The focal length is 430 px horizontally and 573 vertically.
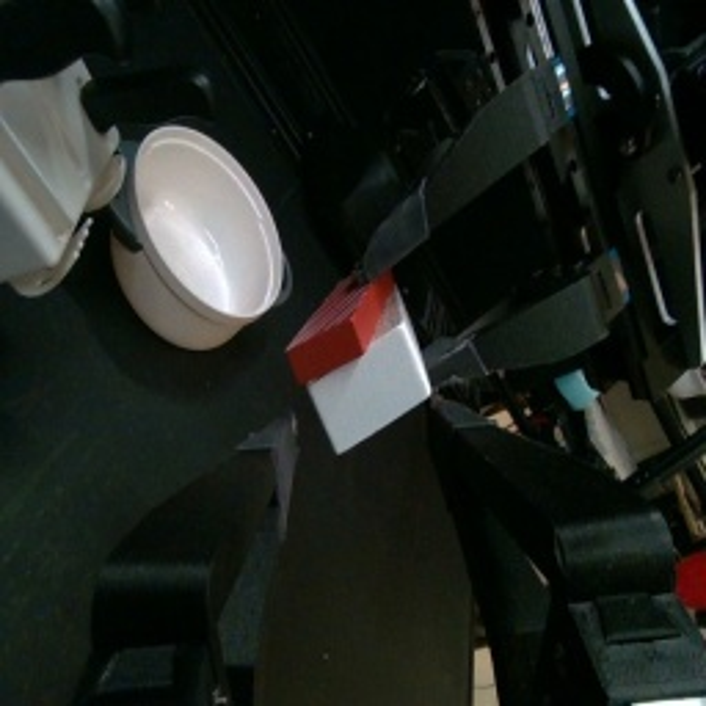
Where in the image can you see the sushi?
[362,373]

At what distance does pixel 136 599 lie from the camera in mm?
69

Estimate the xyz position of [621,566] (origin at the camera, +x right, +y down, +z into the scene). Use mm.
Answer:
(44, 26, 71)

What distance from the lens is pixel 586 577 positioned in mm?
71

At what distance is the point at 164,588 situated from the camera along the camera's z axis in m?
0.069

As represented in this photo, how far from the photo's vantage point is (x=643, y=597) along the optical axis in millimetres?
71

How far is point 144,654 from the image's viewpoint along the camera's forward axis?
6.9 centimetres

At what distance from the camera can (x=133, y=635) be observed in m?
0.068

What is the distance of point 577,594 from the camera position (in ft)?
0.233

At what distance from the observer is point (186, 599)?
69mm
